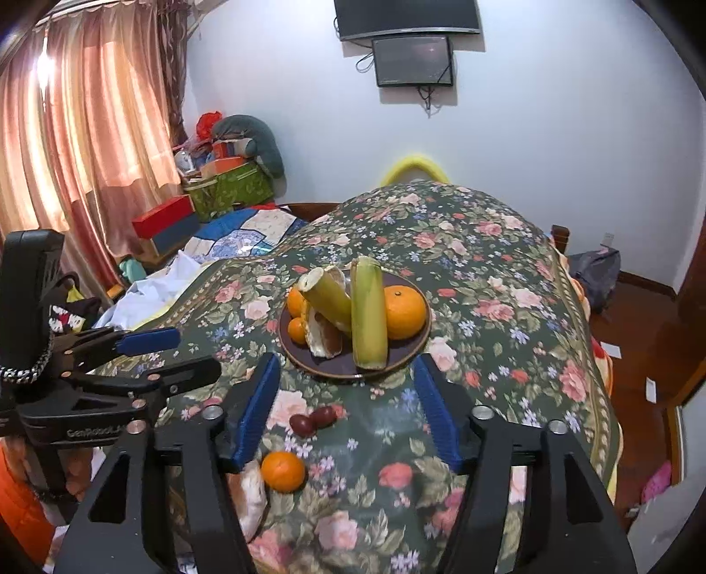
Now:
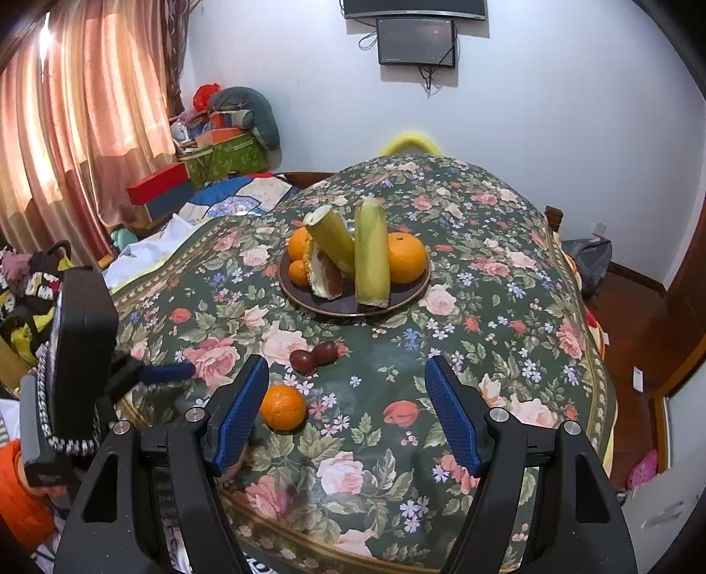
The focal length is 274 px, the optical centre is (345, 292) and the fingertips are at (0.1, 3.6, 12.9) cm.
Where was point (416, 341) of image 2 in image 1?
[413, 402]
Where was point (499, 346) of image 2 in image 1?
[499, 400]
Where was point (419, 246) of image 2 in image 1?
[418, 300]
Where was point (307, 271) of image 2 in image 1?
[305, 332]
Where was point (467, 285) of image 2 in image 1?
[469, 335]
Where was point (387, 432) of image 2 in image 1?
[381, 494]
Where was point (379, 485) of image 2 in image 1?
[372, 542]
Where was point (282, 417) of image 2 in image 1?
[282, 482]
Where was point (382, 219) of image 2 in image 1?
[377, 279]
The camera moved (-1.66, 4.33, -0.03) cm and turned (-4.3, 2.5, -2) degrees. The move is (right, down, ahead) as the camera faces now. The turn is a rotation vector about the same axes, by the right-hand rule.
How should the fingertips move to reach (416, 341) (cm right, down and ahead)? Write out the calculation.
In image 1: (413, 402)
Lens distortion: too large to triangulate
Depth by eye ≈ 25.9 cm
Right of the camera ≈ 7.0 cm
Down from the camera ≈ 4.8 cm
Offset = (right, down, depth) - fingertips = (7.0, 4.8, 25.9) - (0.1, 3.6, 12.9) = (6.9, 1.2, 13.0) cm
Between the fingers? no
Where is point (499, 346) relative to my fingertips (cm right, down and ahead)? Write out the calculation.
In image 1: (499, 400)
Lens distortion: too large to triangulate
Depth by eye ≈ 25.5 cm
Right of the camera ≈ 16.5 cm
Down from the camera ≈ 5.7 cm
Offset = (right, down, depth) - fingertips = (16.5, 5.7, 25.5) - (0.1, 3.6, 12.9) = (16.4, 2.1, 12.6) cm
Between the fingers? no
